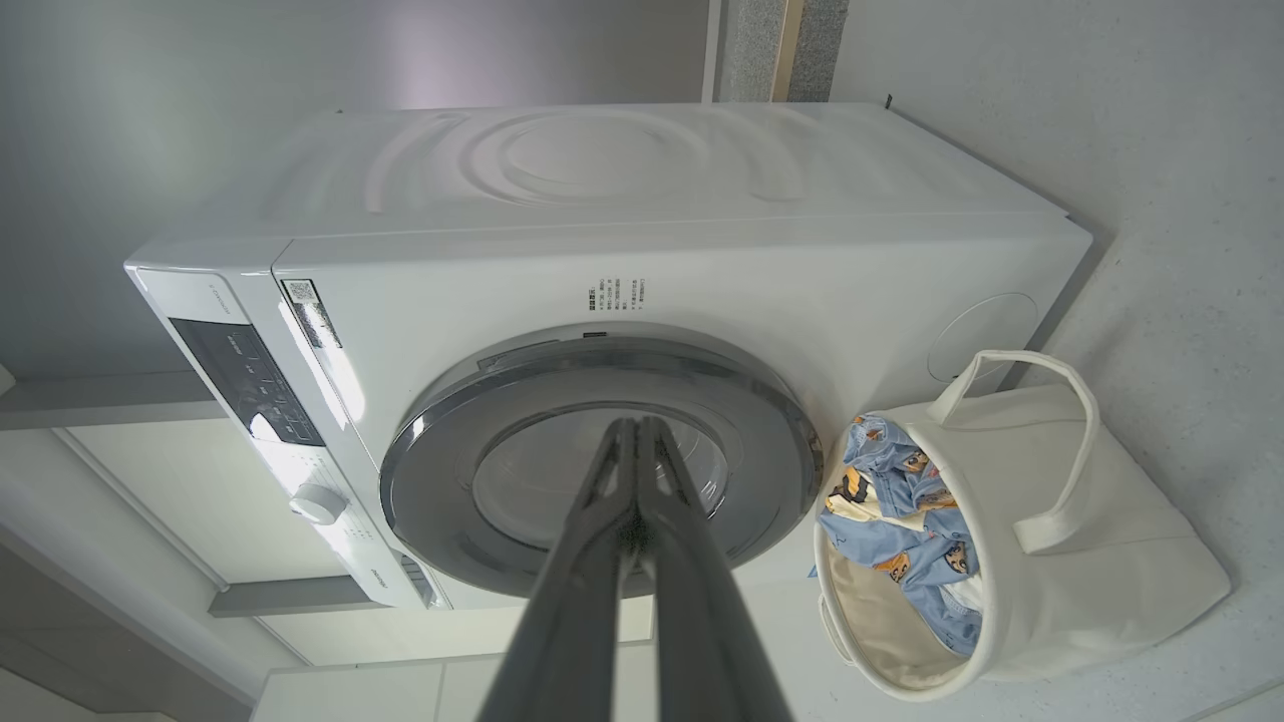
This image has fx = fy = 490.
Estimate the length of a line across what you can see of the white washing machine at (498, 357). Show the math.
Actual span ≈ 81.6 cm
Opposite edges: (195, 367), (1026, 341)
Apparent span = √((1026 − 195)² + (367 − 341)²) = 831 px
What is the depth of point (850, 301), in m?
0.45
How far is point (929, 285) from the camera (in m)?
0.45
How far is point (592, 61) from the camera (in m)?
1.14
